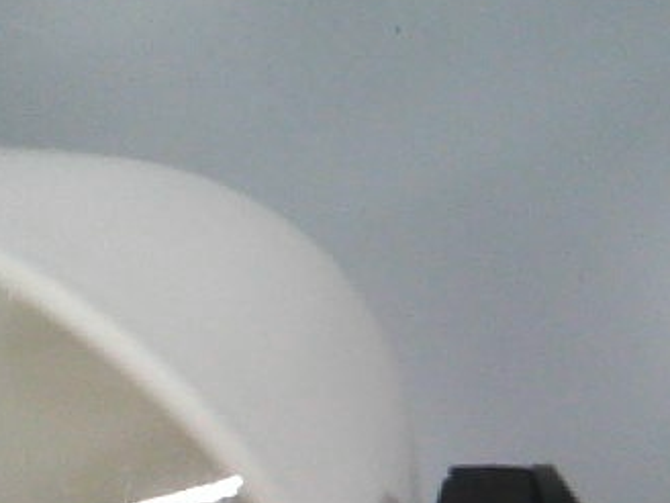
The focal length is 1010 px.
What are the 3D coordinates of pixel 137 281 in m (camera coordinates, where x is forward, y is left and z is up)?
(0.097, 0.019, -0.003)

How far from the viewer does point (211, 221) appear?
0.14 meters

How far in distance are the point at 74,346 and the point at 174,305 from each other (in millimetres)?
64

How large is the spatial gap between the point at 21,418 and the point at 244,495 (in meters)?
0.04

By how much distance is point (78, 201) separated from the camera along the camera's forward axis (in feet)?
0.37

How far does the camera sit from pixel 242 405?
0.294ft

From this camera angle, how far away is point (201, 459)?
0.512 feet

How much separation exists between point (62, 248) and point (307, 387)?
3.1cm

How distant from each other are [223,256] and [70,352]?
46mm

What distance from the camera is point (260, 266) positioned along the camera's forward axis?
0.437ft

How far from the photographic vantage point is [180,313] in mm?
97

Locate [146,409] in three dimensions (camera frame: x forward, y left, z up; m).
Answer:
(0.157, 0.029, -0.024)

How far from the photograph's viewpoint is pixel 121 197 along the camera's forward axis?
4.82 inches

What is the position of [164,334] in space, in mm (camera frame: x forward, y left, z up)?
(91, 15, -7)

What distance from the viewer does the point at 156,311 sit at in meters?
0.09

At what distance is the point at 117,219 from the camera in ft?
0.36
